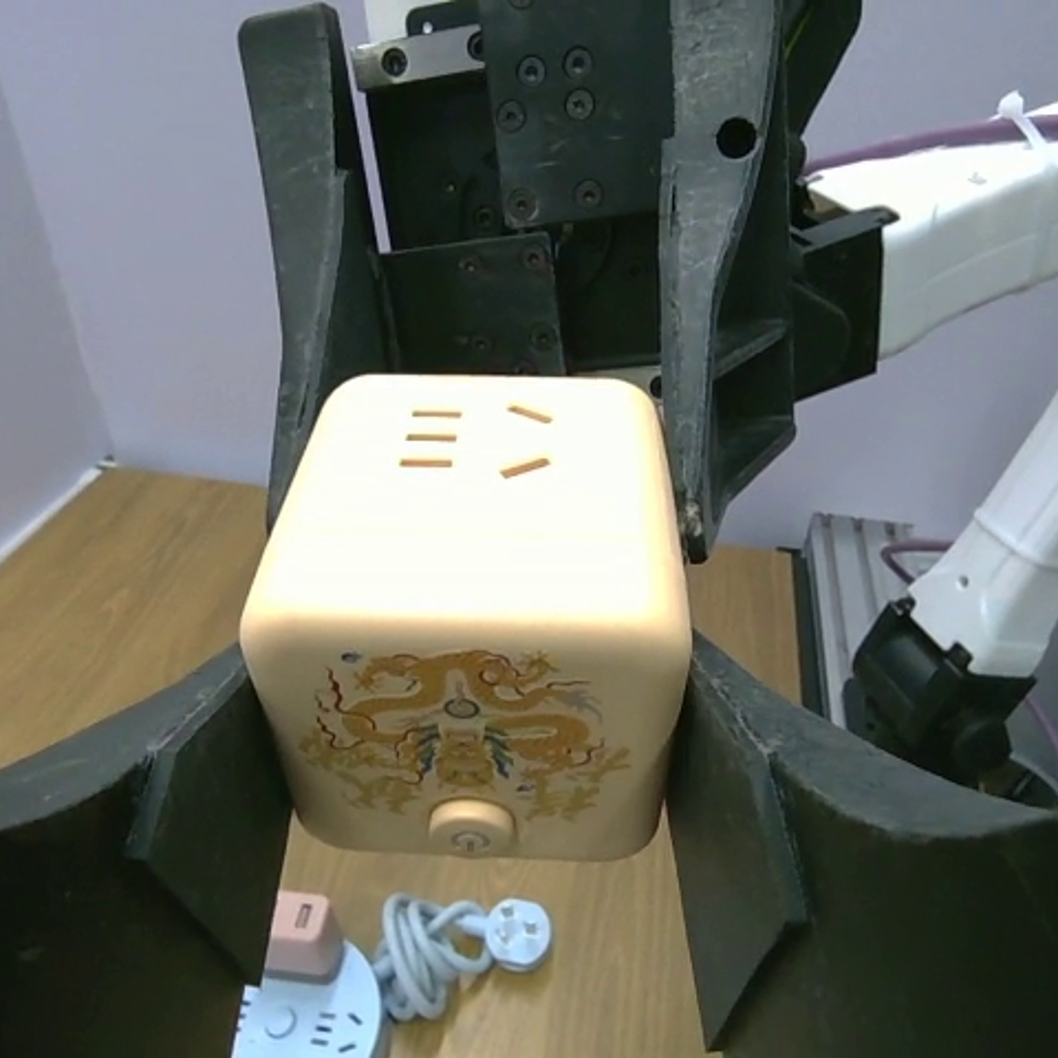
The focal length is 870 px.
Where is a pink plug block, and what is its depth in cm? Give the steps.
Position in the image: (305, 937)
Endpoints: (300, 980), (313, 895)
Size in the image = sqrt((313 - 300)**2 + (980 - 895)**2) = 86 px
True size ~ 4.4 cm
Distance from the camera = focal length * true size / size in the image = 870 * 4.4 / 86 = 44.5 cm
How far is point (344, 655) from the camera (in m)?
0.106
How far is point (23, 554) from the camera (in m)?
0.789
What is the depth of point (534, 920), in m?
0.474
